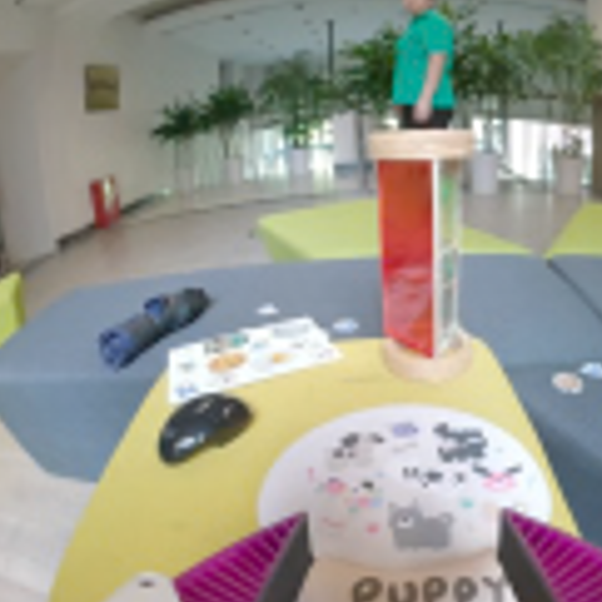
<question>Is the tall red-orange stand at (x=425, y=251) in front of the point at (x=176, y=87), as seen from the camera?</question>
<answer>yes</answer>
<question>Work out whether the round white mouse mat at (x=400, y=490) or the black mouse at (x=206, y=425) is the more distant one.</question>
<answer>the black mouse</answer>
<question>Please tell me whether the point at (x=475, y=301) or the point at (x=37, y=221) is farther from the camera.</question>
<answer>the point at (x=37, y=221)</answer>
